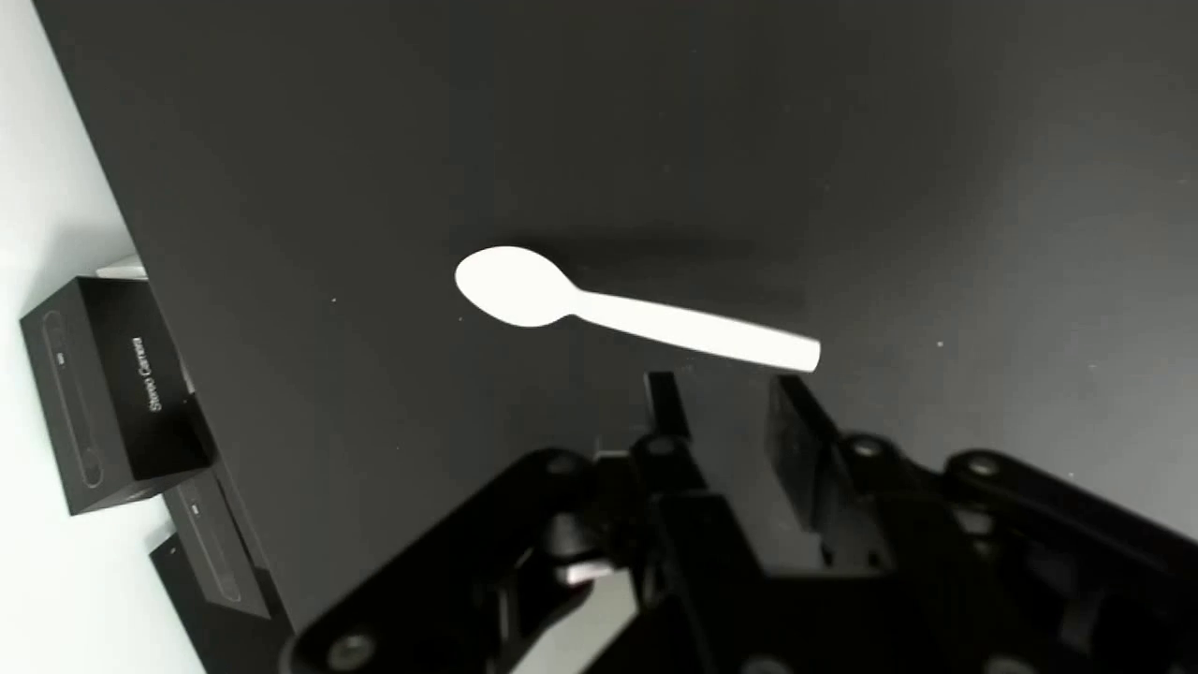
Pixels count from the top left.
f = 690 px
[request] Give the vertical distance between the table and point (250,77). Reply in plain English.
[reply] It's 0.0 centimeters up.
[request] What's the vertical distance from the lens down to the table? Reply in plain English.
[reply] It's 22.9 centimeters up.
